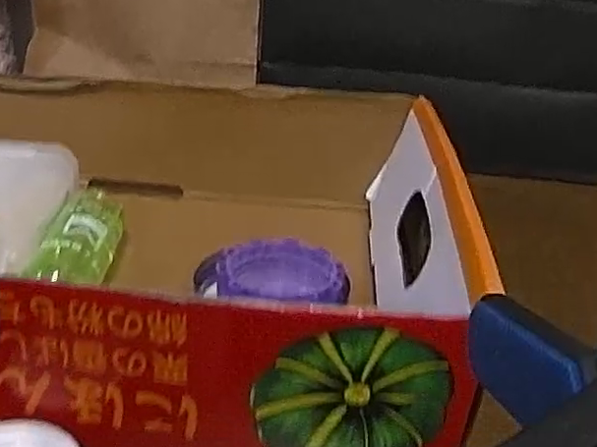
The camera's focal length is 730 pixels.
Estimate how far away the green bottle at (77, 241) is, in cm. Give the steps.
Actual size ≈ 3.4 cm
Edge pixels: (47, 226), (113, 259)
Size in the image = √((113 - 47)² + (259 - 226)²) = 74 px
Depth = focal length · actual size / size in the image = 730 · 3.4 / 74 = 33.5 cm
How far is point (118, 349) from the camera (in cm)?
20.8
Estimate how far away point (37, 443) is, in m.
0.210
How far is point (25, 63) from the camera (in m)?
0.670
